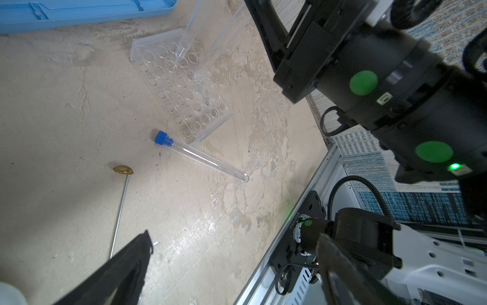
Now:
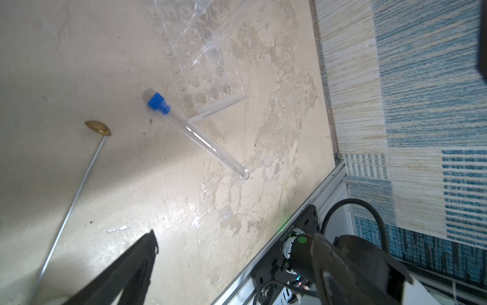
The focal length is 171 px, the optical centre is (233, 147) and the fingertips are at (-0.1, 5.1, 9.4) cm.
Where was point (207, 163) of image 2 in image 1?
[211, 176]
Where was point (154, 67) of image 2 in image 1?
[154, 111]
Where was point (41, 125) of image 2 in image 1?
[83, 178]
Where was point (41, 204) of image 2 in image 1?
[93, 237]
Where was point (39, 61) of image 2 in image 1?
[73, 132]
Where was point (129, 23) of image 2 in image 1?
[129, 83]
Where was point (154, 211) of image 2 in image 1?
[176, 225]
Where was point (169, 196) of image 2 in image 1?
[186, 210]
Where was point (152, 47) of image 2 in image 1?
[149, 96]
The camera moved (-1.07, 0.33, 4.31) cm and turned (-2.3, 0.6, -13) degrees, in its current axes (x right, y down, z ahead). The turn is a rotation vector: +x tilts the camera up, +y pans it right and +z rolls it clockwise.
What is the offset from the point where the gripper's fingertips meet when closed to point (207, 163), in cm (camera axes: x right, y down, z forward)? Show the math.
Match in image 1: (211, 176)
Lens distortion: small
Corrected for the turn = (211, 176) rotated by (2.3, -0.6, 13) degrees = (204, 163)
Disparity in x = 204 − 207 = -3 px, too small to triangulate
Depth ≈ 22.1 cm
Right of the camera ≈ -3.5 cm
Down from the camera ≈ 2.0 cm
Offset = (right, down, depth) − fingertips = (-3.5, 2.0, 22.1) − (-0.1, 5.1, 9.4) = (-3.4, -3.1, 12.7) cm
Would closing now pinch that exact spot? no
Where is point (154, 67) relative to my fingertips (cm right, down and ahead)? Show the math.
Match in image 1: (154, 111)
Lens distortion: small, but non-square pixels can throw off triangulation
Depth ≈ 18.4 cm
Right of the camera ≈ -8.5 cm
Down from the camera ≈ -8.0 cm
Offset = (right, down, depth) − fingertips = (-8.5, -8.0, 18.4) − (-0.1, 5.1, 9.4) = (-8.4, -13.1, 9.0) cm
Would closing now pinch that exact spot? no
